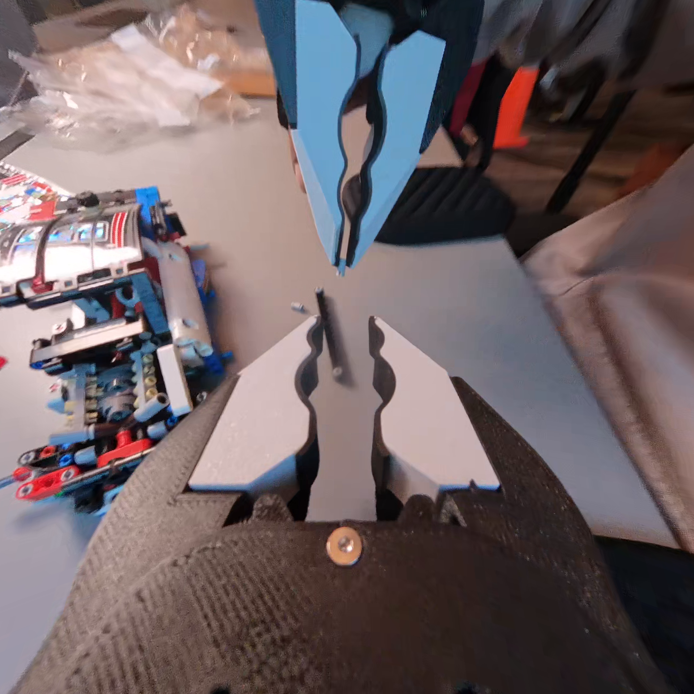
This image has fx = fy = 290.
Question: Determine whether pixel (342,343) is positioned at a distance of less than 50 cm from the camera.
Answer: Yes.

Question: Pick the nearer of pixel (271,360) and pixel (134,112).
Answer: Pixel (271,360).

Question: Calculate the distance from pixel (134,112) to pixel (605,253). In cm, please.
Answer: Roughly 58.4 cm.

